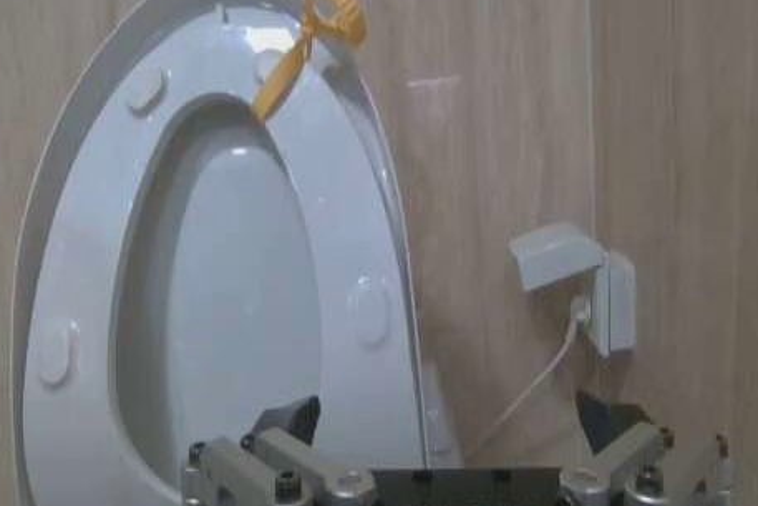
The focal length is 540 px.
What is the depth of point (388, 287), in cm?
48.6
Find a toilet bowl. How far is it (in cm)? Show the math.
Position in the image: (213, 264)
Edge pixels: (12, 343), (406, 260)
Span in the image = √((406 − 12)² + (343 − 260)²) = 403 px
Actual span ≈ 39.5 cm
Depth = focal length × actual span ÷ span in the image = 540 × 39.5 ÷ 403 = 52.9 cm
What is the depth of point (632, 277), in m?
0.66
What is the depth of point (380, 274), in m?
0.49
